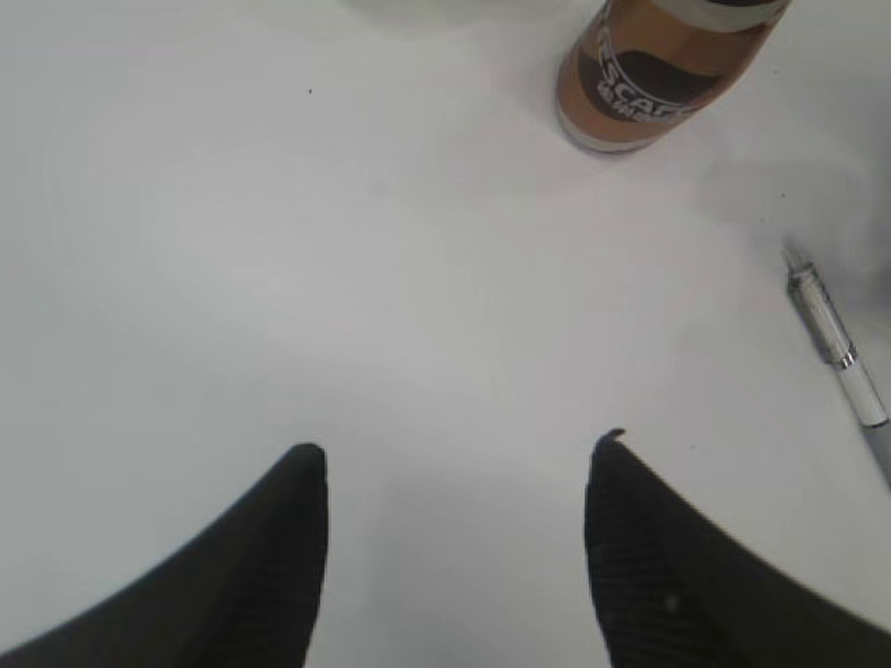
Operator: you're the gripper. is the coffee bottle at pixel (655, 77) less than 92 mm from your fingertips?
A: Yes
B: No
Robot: B: No
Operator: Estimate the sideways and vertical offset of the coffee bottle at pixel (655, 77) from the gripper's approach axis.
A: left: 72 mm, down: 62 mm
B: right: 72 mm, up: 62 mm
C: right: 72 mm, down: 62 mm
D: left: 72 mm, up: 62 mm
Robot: B: right: 72 mm, up: 62 mm
